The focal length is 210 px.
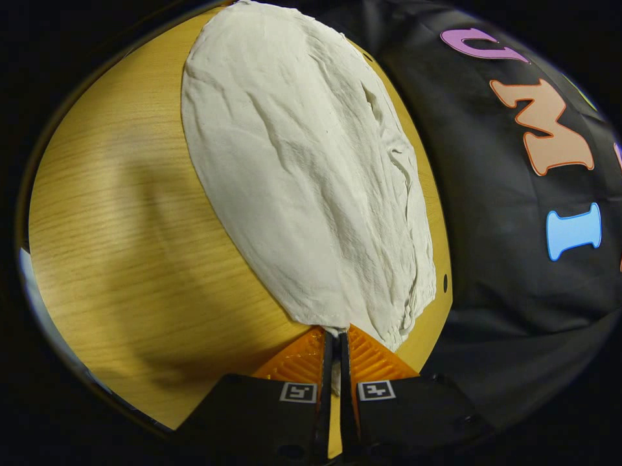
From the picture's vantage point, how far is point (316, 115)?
0.456 feet

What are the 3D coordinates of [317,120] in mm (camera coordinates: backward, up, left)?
(-138, 99, -3)

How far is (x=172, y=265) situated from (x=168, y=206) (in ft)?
0.099

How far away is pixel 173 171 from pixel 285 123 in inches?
3.02

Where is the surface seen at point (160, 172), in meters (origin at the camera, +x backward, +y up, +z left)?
(-0.076, 0.033, 0.073)

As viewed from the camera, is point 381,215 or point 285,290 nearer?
point 285,290

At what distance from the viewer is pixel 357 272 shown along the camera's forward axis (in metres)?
0.145

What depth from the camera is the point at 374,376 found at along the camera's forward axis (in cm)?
6.8

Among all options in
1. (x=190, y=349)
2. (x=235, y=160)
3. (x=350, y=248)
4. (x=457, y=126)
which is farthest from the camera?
(x=457, y=126)

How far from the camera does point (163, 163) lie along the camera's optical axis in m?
0.077

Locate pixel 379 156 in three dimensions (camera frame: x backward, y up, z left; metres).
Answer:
(-0.183, 0.085, -0.065)

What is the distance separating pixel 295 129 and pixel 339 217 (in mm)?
74

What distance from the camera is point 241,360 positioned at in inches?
3.38

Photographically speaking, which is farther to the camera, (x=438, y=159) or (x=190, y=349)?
(x=438, y=159)

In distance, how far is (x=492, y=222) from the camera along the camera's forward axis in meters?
0.438

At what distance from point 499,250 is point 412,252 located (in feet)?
1.631

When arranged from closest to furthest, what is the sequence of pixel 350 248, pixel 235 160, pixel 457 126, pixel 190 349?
pixel 190 349
pixel 235 160
pixel 350 248
pixel 457 126

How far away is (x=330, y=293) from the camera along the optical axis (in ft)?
0.406

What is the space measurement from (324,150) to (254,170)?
56 mm

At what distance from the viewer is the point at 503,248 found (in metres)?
0.417

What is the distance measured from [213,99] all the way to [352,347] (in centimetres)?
18.1

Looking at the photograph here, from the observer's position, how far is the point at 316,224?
0.127 m
